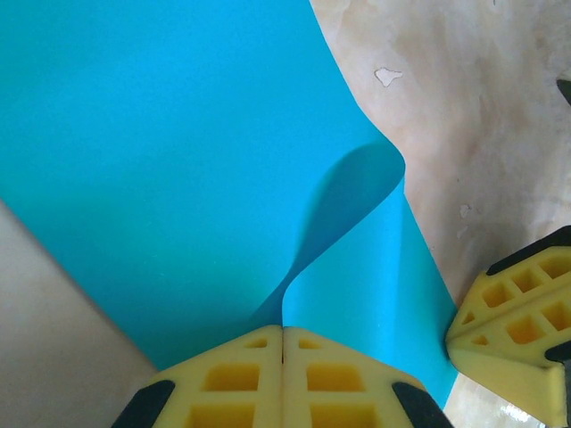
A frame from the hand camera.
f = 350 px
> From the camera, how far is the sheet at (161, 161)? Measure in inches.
3.1 inches
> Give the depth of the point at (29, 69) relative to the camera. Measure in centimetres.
6.6 centimetres
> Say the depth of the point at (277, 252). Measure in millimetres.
98 millimetres
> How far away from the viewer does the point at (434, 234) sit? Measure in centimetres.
14.5 centimetres
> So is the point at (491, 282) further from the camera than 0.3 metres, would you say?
no
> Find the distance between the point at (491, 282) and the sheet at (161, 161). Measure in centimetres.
13.8 centimetres
